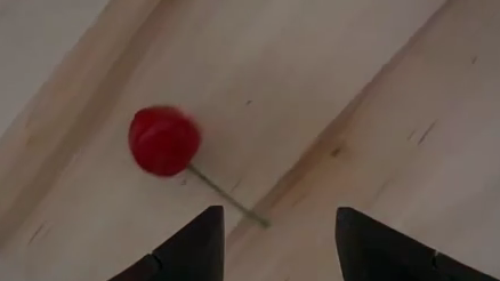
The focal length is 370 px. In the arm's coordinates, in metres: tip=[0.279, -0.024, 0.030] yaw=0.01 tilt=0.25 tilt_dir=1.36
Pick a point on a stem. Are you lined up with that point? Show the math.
Stem: at (227, 195)
Spot straight below the gripper: (266, 200)
Gap right in the image ≈ -0.016 m
Gap up in the image ≈ 0.001 m
Image right, in the arm's axes = (cos(yaw), sin(yaw)) = (cos(0.01), sin(0.01)) = (1.000, 0.010)
Image up, in the arm's axes = (-sin(yaw), cos(yaw)) = (-0.010, 1.000)
Move = gap right × image right + gap up × image up = -0.016 × (1.000, 0.010) + 0.001 × (-0.010, 1.000) = (-0.016, 0.001) m
New position = tip + move = (0.279, -0.024) + (-0.016, 0.001) = (0.263, -0.023) m
Distance to move = √((-0.016)² + 0.001²) = 0.016 m
Lined up (within 0.02 m)? 0.016 < 0.02, so yes
